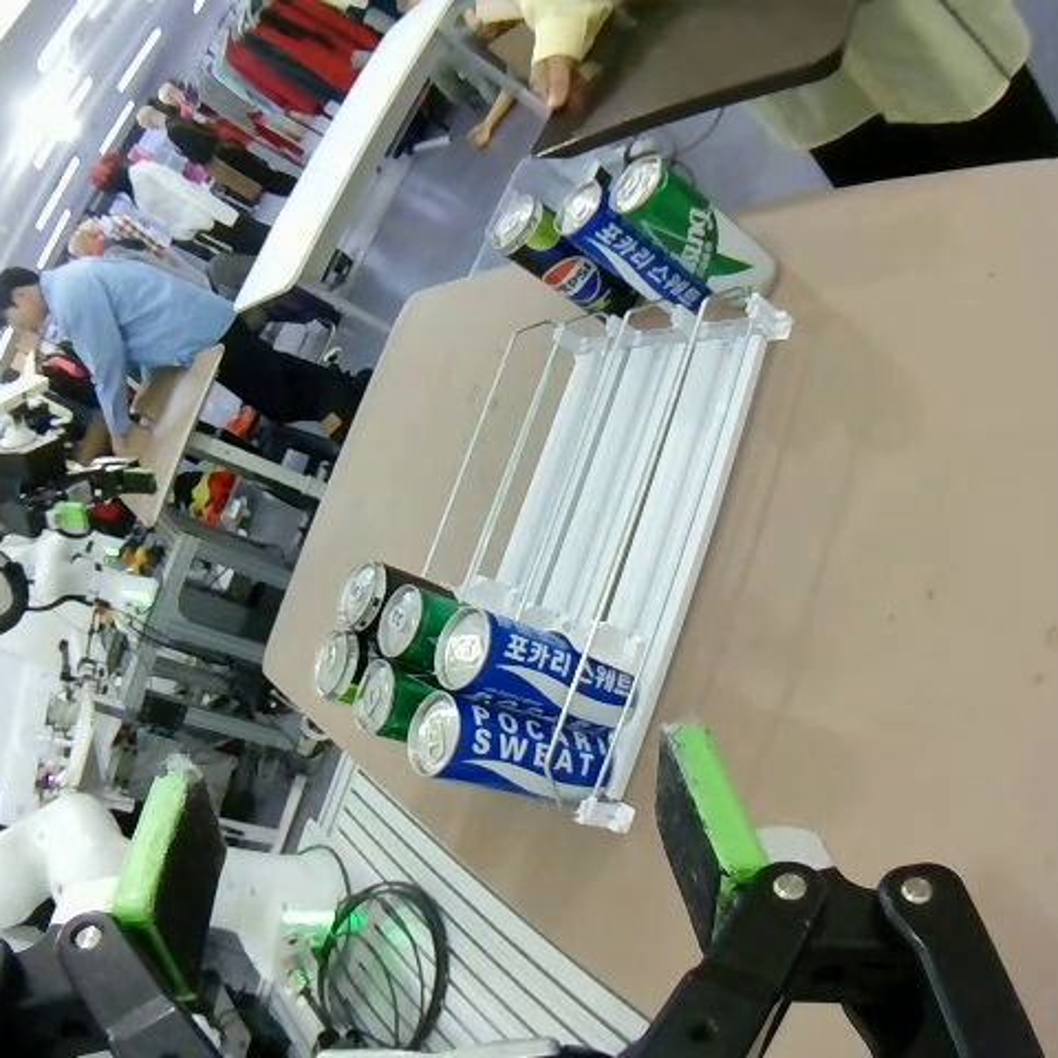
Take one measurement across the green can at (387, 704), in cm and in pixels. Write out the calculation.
Real size ≈ 4.4 cm
Edges: (373, 732), (403, 676)
Apparent size = √((403 − 373)² + (732 − 676)²) = 64 px
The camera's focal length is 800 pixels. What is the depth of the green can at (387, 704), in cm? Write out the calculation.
Distance from the camera = focal length × real size ÷ apparent size = 800 × 4.4 ÷ 64 = 55.0 cm
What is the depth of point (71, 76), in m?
3.650
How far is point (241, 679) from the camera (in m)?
2.909
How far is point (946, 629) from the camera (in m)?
0.380
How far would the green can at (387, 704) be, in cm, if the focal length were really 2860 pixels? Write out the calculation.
Distance from the camera = focal length × real size ÷ apparent size = 2860 × 4.4 ÷ 64 = 196.6 cm
